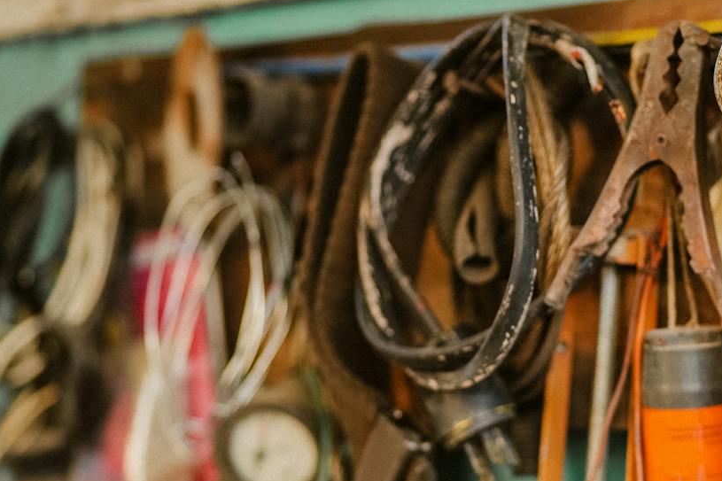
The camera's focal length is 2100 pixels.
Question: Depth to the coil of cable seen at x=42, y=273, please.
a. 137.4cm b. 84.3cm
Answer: a

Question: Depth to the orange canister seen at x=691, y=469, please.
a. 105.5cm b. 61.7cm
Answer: a

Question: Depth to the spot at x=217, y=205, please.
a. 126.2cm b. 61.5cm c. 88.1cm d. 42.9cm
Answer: a

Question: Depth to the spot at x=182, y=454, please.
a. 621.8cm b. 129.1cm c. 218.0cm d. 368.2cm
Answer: b

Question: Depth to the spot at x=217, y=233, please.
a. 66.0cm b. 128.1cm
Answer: b

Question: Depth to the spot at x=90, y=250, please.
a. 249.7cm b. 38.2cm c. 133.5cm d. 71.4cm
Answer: c

